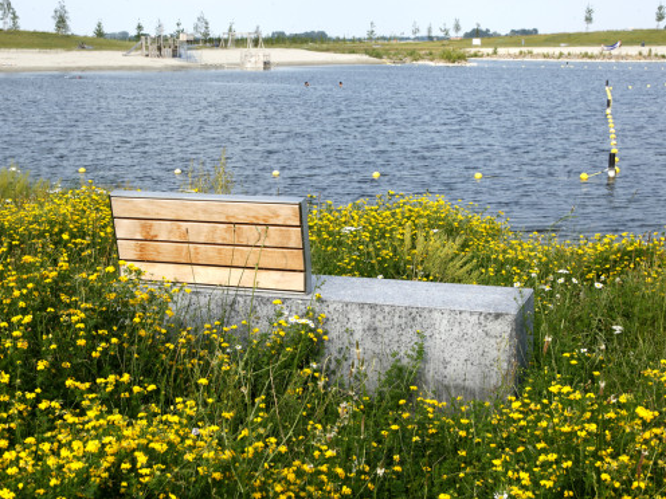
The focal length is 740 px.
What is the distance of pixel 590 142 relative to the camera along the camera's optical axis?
28.0 metres

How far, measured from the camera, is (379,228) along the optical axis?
8039mm

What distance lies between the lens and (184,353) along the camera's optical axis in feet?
15.1

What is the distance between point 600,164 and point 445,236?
16700 mm

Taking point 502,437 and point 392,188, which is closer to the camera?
point 502,437

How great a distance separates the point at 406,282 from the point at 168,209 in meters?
1.81

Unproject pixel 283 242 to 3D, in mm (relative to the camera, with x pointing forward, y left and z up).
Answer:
(5019, 336, 51)

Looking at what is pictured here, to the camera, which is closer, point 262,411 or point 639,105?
point 262,411

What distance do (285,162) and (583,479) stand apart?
1939cm

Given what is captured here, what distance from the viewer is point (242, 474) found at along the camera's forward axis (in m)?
3.04

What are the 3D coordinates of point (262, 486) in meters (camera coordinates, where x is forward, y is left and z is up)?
(3.05, 0.29, -0.98)

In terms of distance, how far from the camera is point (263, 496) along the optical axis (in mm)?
3048

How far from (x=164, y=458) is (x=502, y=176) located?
18609mm

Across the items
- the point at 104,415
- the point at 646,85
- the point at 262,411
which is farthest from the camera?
the point at 646,85

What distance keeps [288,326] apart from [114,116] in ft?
106

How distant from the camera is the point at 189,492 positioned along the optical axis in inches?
112

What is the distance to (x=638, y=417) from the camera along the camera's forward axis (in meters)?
3.55

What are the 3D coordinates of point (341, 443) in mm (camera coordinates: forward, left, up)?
(3777, -44, -991)

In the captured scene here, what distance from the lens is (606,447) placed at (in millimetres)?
3358

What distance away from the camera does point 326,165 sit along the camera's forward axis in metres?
21.9

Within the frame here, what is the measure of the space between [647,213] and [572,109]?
28.2 meters

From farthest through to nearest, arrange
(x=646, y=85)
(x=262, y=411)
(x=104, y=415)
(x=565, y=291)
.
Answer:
1. (x=646, y=85)
2. (x=565, y=291)
3. (x=262, y=411)
4. (x=104, y=415)

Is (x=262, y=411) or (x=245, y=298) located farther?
(x=245, y=298)
